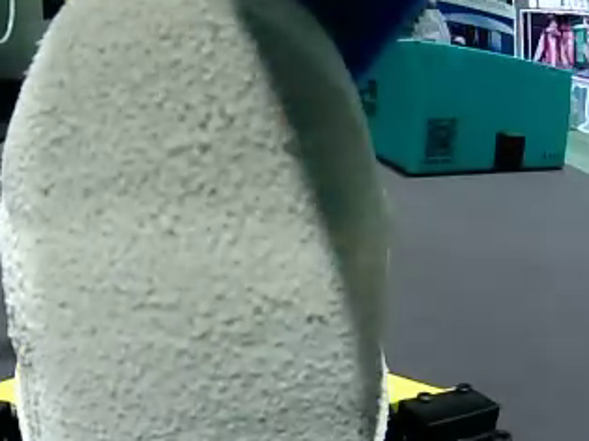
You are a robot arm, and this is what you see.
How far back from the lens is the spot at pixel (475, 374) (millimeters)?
Approximately 149 mm.

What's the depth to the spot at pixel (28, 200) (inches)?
Approximately 1.9 in.

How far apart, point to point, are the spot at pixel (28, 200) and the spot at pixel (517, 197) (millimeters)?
Approximately 414 mm.

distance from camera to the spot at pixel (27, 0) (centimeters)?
Approximately 184.9 cm.

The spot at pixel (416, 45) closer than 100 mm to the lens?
No.

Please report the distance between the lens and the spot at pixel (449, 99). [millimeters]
Approximately 382 mm.

